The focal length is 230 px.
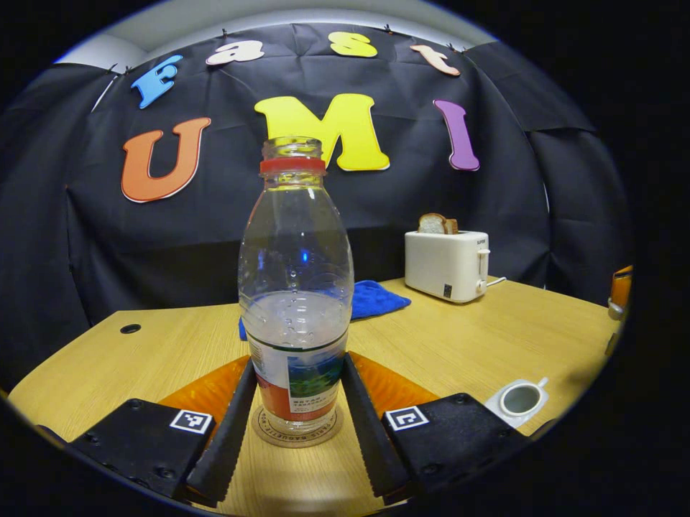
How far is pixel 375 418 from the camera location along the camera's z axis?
0.07 metres

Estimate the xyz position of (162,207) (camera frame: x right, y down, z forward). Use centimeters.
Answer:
(-44.6, -15.4, 42.7)

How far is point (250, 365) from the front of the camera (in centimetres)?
11.6

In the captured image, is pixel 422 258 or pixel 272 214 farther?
pixel 422 258

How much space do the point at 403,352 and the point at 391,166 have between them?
0.52m

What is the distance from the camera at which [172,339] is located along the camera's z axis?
30.1 cm

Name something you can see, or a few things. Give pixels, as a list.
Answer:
- clear water bottle [295, 287]
- round coaster [295, 441]

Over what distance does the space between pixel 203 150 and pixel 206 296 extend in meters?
0.44

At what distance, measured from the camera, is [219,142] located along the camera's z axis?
1.493ft

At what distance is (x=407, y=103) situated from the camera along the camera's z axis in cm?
58.1

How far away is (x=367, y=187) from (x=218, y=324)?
49.7 cm

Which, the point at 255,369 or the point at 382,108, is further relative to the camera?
the point at 382,108

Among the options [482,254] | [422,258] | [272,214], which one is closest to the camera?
[272,214]

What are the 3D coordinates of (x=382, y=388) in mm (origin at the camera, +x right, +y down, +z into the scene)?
(21, 71, 95)

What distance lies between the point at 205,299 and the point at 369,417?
55.6 cm

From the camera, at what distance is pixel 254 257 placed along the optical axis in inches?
3.47

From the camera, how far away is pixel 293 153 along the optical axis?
85mm

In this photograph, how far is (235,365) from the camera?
112 millimetres
